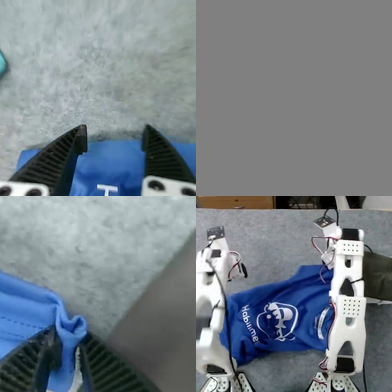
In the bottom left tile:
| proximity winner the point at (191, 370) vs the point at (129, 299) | point at (191, 370) |
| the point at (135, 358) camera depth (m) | 0.132 |
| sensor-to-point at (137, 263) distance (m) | 0.154 |
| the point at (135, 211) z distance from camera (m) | 0.145 |
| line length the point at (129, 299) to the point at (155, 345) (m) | 0.037 |
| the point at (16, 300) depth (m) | 0.143 |
